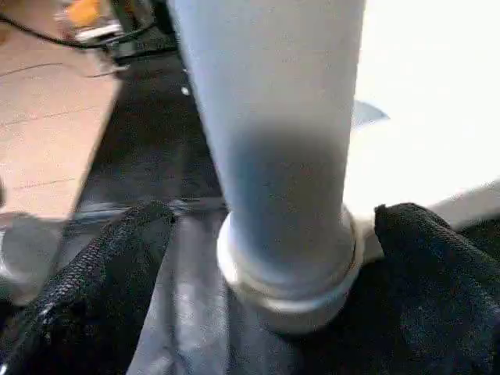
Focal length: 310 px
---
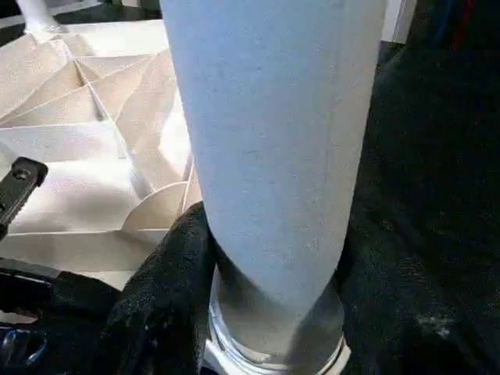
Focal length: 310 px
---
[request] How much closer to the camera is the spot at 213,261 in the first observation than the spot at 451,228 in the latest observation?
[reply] 1.6 in
